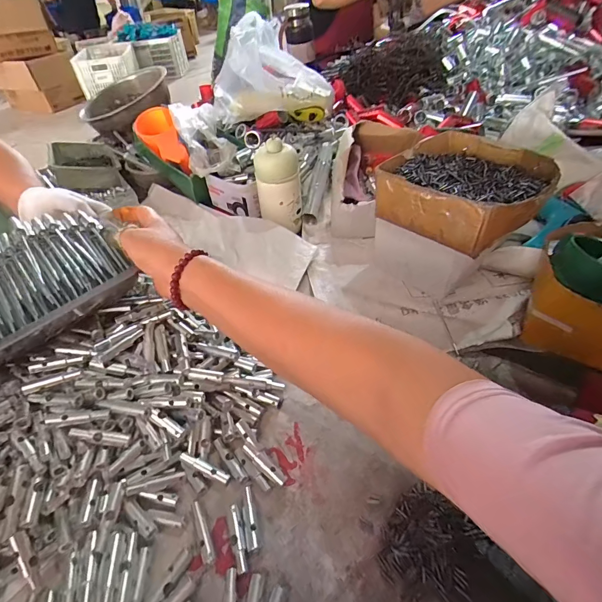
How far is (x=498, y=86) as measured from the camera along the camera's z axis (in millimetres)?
911

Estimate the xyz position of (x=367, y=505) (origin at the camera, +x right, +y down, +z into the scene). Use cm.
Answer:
(5.9, 18.0, 32.9)

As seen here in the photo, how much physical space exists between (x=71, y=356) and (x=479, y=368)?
1.432 feet

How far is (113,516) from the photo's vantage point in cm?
31.2

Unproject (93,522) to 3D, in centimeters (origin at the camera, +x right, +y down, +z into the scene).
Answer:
(-17.5, 18.7, 31.4)

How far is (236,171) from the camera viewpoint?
699 millimetres

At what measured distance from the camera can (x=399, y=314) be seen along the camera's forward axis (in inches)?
19.02

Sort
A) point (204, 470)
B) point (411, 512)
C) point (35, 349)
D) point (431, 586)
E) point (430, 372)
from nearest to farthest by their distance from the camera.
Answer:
point (430, 372), point (431, 586), point (411, 512), point (204, 470), point (35, 349)

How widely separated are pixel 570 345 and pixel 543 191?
175 millimetres

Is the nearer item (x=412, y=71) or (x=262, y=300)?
(x=262, y=300)

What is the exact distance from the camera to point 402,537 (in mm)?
305

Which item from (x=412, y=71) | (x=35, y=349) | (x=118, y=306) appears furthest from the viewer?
(x=412, y=71)

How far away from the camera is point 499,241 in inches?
21.64

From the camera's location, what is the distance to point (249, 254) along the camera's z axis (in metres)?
0.56

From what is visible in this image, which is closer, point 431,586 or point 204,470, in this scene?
point 431,586

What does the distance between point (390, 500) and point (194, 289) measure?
0.26 meters

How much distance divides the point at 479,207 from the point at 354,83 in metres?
0.82

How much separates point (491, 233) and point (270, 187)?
0.32 meters

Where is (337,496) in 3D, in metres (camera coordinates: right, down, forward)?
(0.033, 0.177, 0.337)

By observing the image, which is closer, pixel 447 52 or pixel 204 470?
pixel 204 470

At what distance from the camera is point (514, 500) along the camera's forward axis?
18.2 cm

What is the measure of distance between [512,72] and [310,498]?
1.10 metres

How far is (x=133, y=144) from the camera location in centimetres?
80.8
